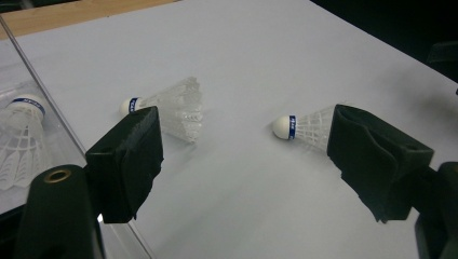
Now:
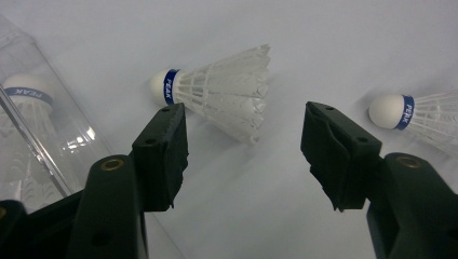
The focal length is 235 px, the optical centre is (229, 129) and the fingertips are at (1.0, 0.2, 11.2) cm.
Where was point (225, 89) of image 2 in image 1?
[170, 106]
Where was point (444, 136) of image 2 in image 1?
[316, 134]
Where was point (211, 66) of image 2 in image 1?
[158, 93]
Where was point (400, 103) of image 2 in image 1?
[287, 118]
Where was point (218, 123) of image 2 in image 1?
[170, 130]
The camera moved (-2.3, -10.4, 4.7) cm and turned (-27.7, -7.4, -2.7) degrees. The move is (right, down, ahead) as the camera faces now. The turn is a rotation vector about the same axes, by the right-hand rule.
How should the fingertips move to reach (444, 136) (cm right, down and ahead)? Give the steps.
In image 1: (316, 134)
Lens distortion: small
With the camera's turn undone = (316, 134) rotated by (27.7, 7.4, 2.7) degrees = (368, 14)
Parallax in y = 14 − 136 = -122 px
Pixels from centre = 14 − 129 = -115 px
Depth = (focal length × move down − pixels from centre × move ahead) ÷ parallax = (235 × (-10.4) − (-115) × 4.7) ÷ (-122) = (-2444 − (-540.5)) ÷ (-122) = -1903.5 ÷ (-122) = 15.6 cm
Right of the camera = (x − centre x) × depth ÷ focal length = (444 − 229) × 15.6 ÷ 235 = 14.3 cm
Down from the camera = (y − centre y) × depth ÷ focal length = (136 − 129) × 15.6 ÷ 235 = 0.5 cm
Offset = (right, down, depth) − fingertips = (14.3, 0.5, 15.6) − (1.0, 0.2, 11.2) = (13.3, 0.3, 4.4) cm
If I closed now, would that point be between the fingertips? no
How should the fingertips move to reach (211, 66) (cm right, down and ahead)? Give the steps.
In image 1: (158, 93)
Lens distortion: small
With the camera's turn undone = (158, 93) rotated by (27.7, 7.4, 2.7) degrees = (184, -44)
Parallax in y = -44 − 66 = -110 px
Pixels from centre = -44 − 129 = -173 px
Depth = (focal length × move down − pixels from centre × move ahead) ÷ parallax = (235 × (-10.4) − (-173) × 4.7) ÷ (-110) = (-2444 − (-813.1)) ÷ (-110) = -1630.9 ÷ (-110) = 14.8 cm
Right of the camera = (x − centre x) × depth ÷ focal length = (211 − 229) × 14.8 ÷ 235 = -1.1 cm
Down from the camera = (y − centre y) × depth ÷ focal length = (66 − 129) × 14.8 ÷ 235 = -4.0 cm
Offset = (right, down, depth) − fingertips = (-1.1, -4.0, 14.8) − (1.0, 0.2, 11.2) = (-2.1, -4.2, 3.6) cm
If I closed now, would that point be between the fingertips? no
